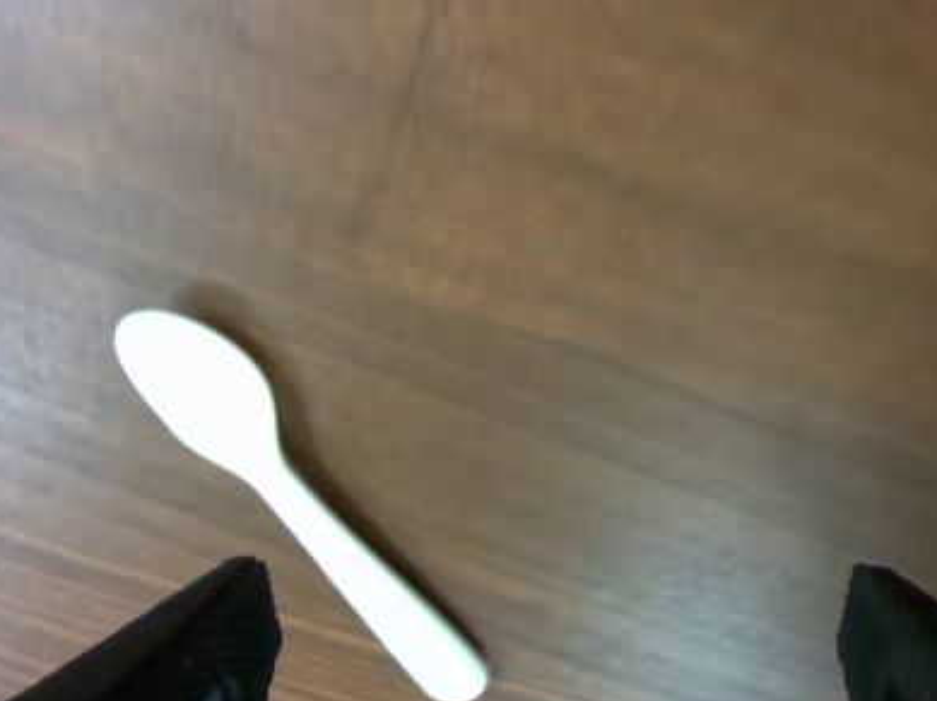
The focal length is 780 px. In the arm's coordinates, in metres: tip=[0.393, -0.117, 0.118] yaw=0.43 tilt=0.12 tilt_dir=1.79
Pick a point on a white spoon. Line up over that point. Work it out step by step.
White spoon: pixel (196, 376)
Where the gripper would land: (546, 295)
Gap right in the picture ≈ -0.099 m
Gap up in the picture ≈ -0.024 m
Picture right, in the arm's axes = (cos(yaw), sin(yaw)) = (cos(0.43), sin(0.43)) = (0.909, 0.417)
Picture up, in the arm's axes = (-sin(yaw), cos(yaw)) = (-0.417, 0.909)
Move = gap right × picture right + gap up × picture up = -0.099 × (0.909, 0.417) + (-0.024) × (-0.417, 0.909) = (-0.080, -0.063) m
Target = tip + move = (0.393, -0.117) + (-0.080, -0.063) = (0.313, -0.180) m
Distance to move = √((-0.080)² + (-0.063)²) = 0.102 m
Lined up already (within 0.02 m)? 0.102 ≥ 0.02, so no
